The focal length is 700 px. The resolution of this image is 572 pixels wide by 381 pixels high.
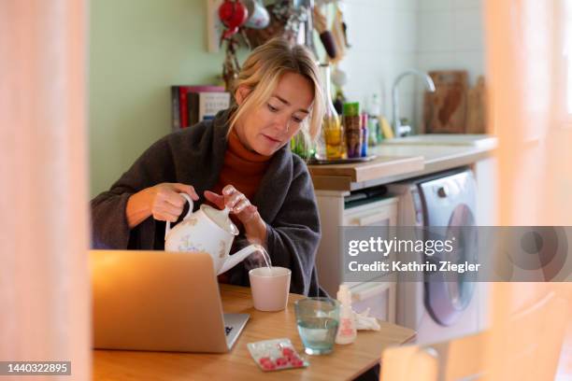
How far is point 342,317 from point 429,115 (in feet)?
9.94

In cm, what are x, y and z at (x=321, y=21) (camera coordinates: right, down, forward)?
(15, -73, 302)

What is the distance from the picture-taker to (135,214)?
1.54 metres

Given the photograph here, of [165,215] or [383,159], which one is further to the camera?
[383,159]

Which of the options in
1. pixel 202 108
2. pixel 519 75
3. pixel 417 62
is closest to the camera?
pixel 519 75

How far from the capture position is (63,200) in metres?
0.78

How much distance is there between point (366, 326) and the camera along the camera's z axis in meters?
1.21

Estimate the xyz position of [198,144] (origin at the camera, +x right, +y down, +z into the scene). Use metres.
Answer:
(-0.23, -0.12, 1.82)

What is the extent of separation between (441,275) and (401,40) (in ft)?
5.43

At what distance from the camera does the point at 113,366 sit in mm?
1088

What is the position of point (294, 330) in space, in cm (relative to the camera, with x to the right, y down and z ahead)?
(2, 24, 122)

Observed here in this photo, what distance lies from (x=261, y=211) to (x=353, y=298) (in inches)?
29.5

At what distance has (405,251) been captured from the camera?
2.73m

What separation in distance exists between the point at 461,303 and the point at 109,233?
190 centimetres

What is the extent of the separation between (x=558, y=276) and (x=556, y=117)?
198 millimetres

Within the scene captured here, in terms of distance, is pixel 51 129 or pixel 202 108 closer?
pixel 51 129

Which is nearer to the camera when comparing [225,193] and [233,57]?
[225,193]

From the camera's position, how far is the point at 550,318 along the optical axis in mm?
799

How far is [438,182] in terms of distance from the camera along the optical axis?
8.98 ft

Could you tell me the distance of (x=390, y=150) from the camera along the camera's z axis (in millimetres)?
2986

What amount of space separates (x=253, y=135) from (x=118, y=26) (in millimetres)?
703

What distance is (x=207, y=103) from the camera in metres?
2.38

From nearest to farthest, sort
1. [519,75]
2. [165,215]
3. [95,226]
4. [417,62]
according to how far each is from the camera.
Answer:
[519,75], [165,215], [95,226], [417,62]
